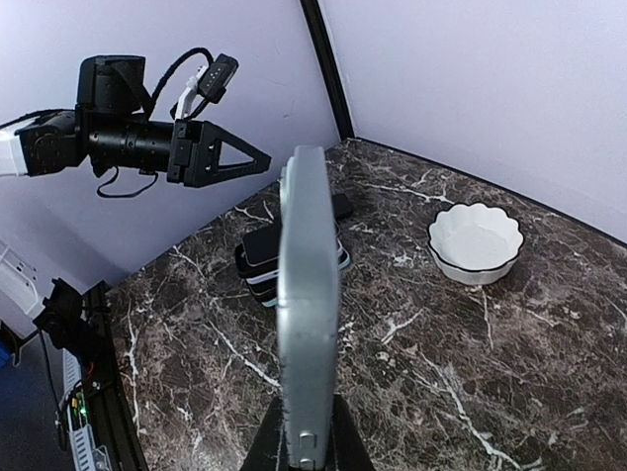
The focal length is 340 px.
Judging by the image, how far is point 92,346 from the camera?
47.2 cm

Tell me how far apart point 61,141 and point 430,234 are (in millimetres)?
473

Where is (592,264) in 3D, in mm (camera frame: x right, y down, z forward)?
(402, 41, 372)

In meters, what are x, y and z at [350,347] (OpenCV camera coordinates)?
(0.047, 0.140, 0.406)

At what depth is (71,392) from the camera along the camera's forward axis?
0.44 meters

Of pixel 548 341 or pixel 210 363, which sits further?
pixel 210 363

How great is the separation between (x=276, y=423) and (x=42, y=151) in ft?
1.23

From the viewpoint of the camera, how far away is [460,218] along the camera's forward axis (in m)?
0.48

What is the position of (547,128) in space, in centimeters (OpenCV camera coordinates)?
(37.0, -16.9, 43.1)

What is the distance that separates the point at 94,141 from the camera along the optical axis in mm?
305

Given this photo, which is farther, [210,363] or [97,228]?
[97,228]

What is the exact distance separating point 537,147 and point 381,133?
0.40 m

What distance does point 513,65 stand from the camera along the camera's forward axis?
0.42 metres

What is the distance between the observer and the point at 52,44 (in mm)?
422

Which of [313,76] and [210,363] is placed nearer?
[210,363]

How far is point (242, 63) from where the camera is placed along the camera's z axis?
669 mm

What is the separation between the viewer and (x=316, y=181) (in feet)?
0.25

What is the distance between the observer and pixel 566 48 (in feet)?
1.09

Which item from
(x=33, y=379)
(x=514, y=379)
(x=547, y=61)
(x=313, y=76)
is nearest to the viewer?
(x=514, y=379)

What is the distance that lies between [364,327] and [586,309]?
0.30 meters

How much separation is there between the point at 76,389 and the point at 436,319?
58.5 centimetres

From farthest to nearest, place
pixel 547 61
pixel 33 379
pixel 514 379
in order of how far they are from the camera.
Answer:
1. pixel 33 379
2. pixel 547 61
3. pixel 514 379

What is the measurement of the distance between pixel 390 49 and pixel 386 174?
0.26m
